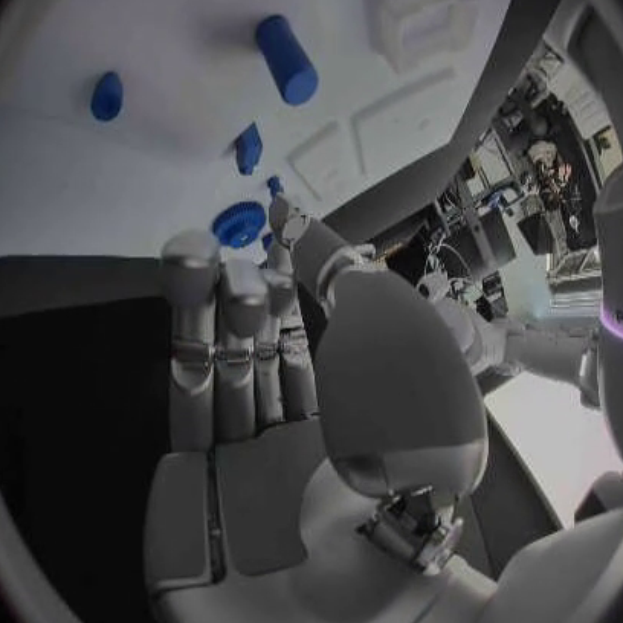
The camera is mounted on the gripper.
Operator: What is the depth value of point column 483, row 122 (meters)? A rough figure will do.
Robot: Around 0.22 m
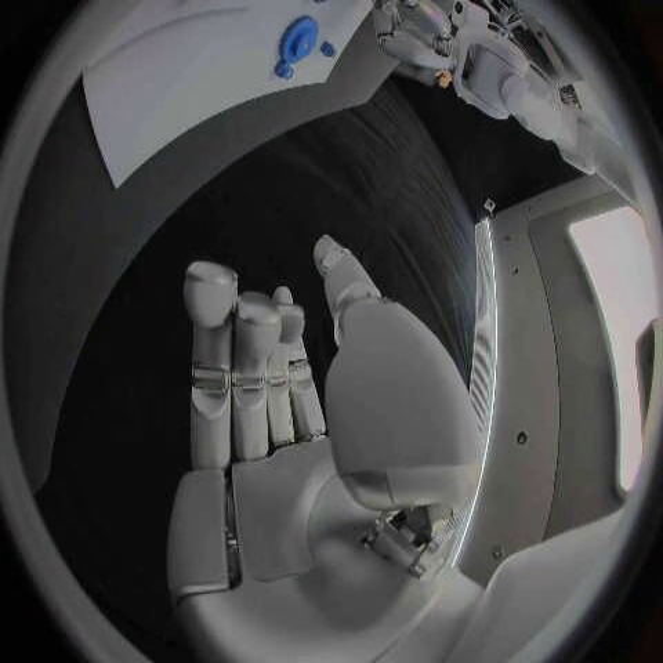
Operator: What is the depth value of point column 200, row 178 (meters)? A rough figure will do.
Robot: Around 0.22 m
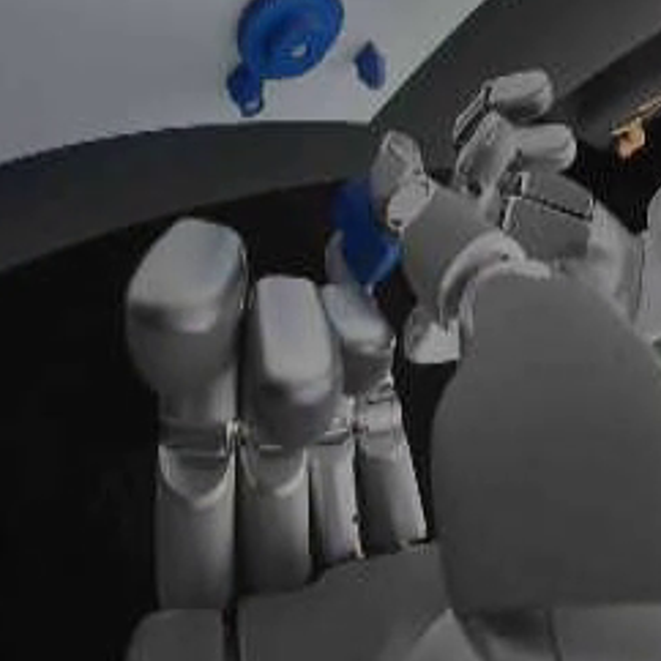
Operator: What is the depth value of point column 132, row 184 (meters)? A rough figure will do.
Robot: Around 0.26 m
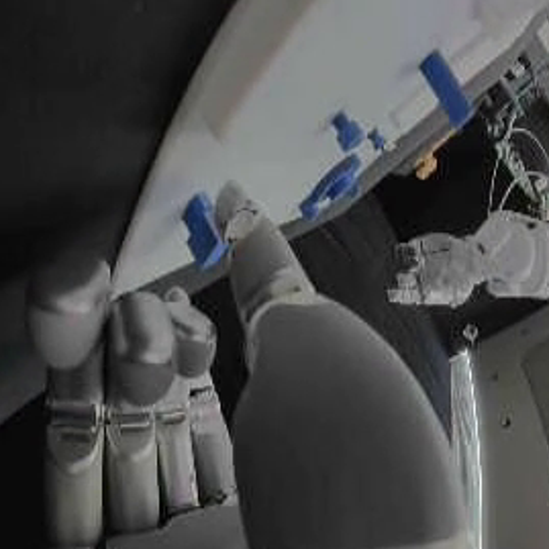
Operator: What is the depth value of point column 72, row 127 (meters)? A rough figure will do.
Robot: Around 0.06 m
